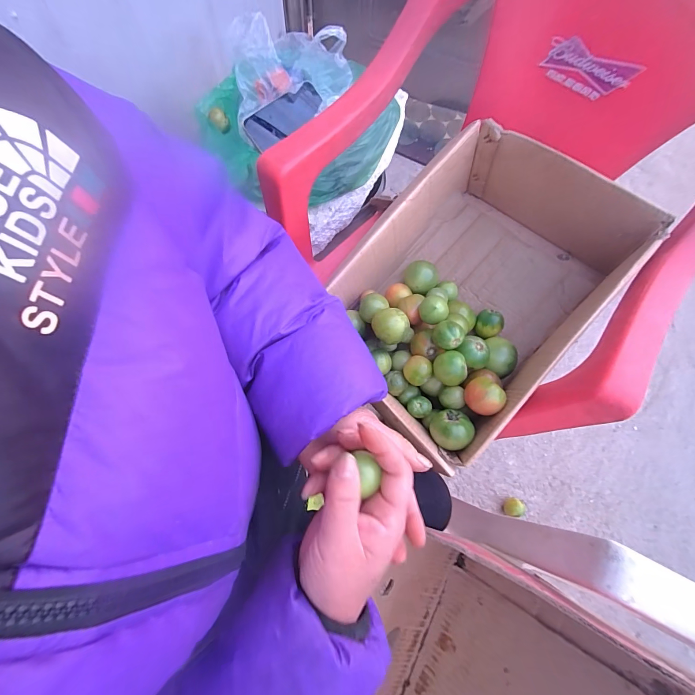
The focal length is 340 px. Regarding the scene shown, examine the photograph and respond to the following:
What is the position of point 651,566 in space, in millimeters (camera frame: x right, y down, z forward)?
(291, 210, 322)

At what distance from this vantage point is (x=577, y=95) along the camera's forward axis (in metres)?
0.503

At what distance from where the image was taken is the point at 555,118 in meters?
0.533

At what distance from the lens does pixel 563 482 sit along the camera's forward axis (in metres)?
0.968

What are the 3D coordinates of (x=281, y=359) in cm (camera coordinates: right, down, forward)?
(-5.5, 1.0, 28.1)

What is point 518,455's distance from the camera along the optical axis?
980 mm

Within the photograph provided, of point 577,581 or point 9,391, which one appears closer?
point 9,391

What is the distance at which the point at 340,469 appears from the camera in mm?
226

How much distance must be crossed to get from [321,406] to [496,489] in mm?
889

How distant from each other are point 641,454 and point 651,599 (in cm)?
90.7

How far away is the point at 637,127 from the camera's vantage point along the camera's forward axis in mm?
482

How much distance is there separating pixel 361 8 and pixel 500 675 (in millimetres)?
1868

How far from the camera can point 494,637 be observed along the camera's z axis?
442mm

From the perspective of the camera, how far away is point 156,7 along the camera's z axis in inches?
28.30

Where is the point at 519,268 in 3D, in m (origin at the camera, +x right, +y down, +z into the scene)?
(0.291, -0.133, 0.569)

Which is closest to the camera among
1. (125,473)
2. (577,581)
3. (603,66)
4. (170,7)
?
(125,473)

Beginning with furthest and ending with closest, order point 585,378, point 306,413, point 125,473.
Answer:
point 585,378
point 306,413
point 125,473

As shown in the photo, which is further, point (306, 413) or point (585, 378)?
point (585, 378)

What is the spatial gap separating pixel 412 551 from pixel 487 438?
18.4 centimetres

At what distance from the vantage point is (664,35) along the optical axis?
1.380ft

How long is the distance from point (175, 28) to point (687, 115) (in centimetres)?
99.6

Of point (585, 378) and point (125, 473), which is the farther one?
point (585, 378)

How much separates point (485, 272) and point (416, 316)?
16.3cm
